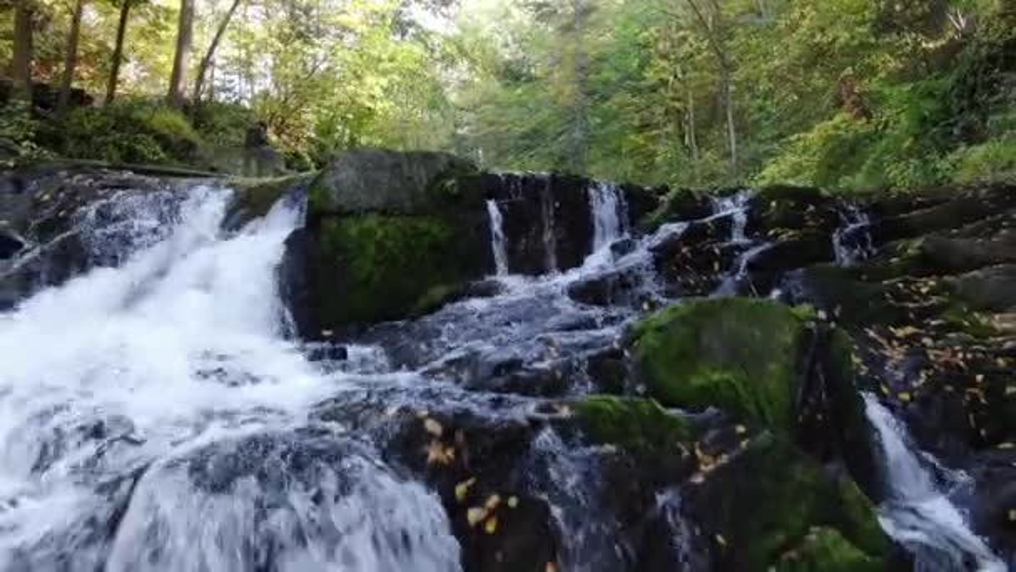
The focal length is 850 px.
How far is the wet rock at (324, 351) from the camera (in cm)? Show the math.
Endpoints: (305, 352), (348, 352)
Real size ≈ 35.6 cm
Apparent size = 348 − 305 = 43 px
Depth = focal length × real size / apparent size = 850 × 35.6 / 43 = 703.7 cm
